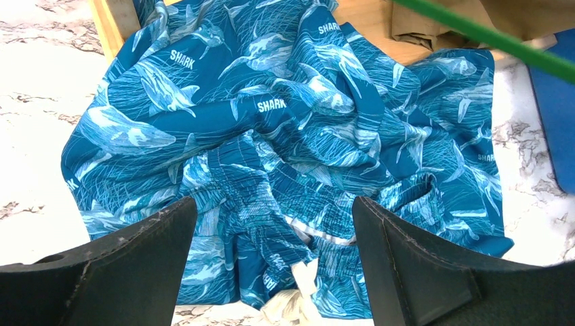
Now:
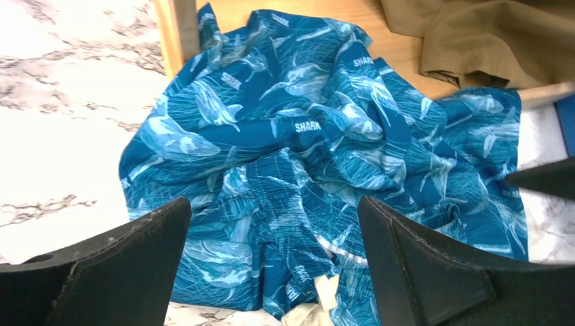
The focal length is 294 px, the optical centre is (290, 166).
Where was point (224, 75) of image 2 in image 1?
[173, 52]
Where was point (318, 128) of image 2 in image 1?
[283, 105]
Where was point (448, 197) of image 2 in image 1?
[425, 166]
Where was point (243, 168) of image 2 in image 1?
[205, 156]
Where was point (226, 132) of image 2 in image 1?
[180, 118]
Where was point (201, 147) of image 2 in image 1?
[153, 137]
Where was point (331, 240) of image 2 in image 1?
[308, 222]
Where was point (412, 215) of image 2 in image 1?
[389, 189]
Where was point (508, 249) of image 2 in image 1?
[484, 213]
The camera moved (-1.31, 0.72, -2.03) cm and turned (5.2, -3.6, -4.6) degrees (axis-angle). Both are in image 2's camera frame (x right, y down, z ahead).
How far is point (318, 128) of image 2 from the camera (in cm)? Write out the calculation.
Same point in image 1: (283, 105)
Lens distortion: small
Without the rotation = (283, 105) rotated by (-5.2, 3.6, 4.6) degrees = (305, 133)
Shift in x = 305 - 318 = -13 px
Pixels from centre = 305 - 290 = 15 px
Depth = (focal length · move right - pixels from centre · move ahead) / shift = (294 · (-1.31) - 15 · (-2.03)) / (-13) = (-385.14 - (-30.45)) / (-13) = -354.69 / (-13) = 27.3 cm
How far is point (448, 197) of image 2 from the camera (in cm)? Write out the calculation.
Same point in image 1: (425, 166)
Lens distortion: small
Without the rotation = (425, 166) rotated by (-5.2, 3.6, 4.6) degrees = (447, 205)
Shift in y = 205 - 197 = 8 px, too small to triangulate
Depth by eye ≈ 35.6 cm
